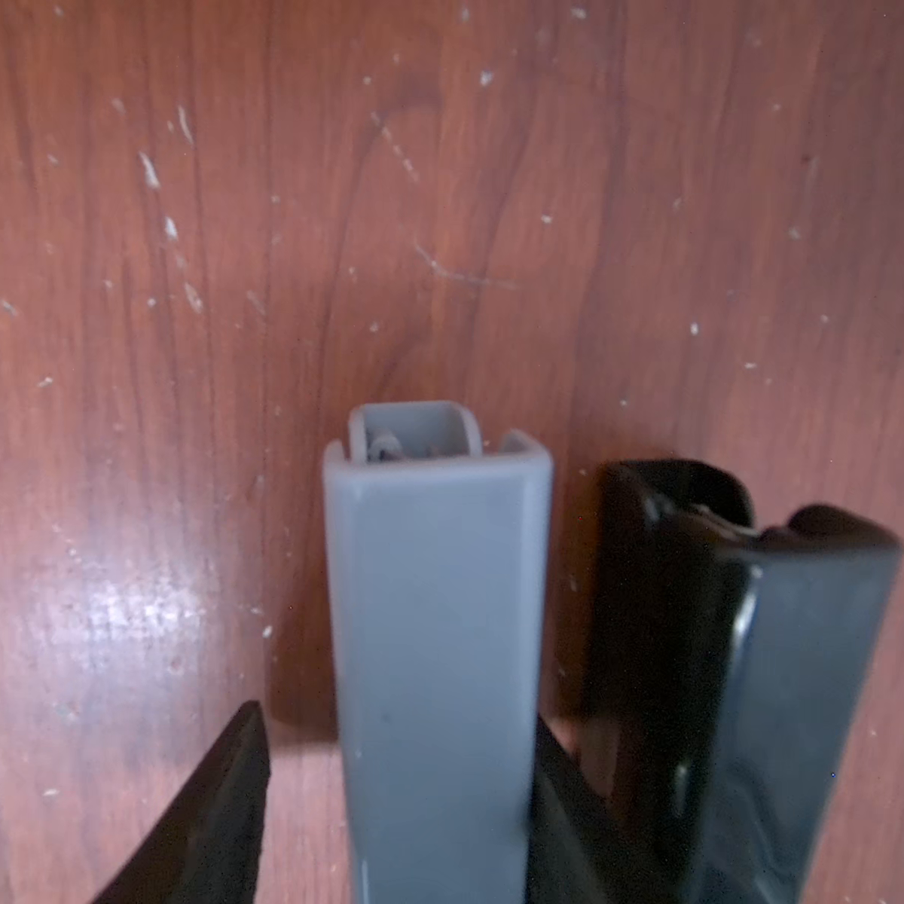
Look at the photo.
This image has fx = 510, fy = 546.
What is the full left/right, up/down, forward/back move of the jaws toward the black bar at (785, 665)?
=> Right: 5.1 cm, then up: 3.4 cm, then back: 1.5 cm
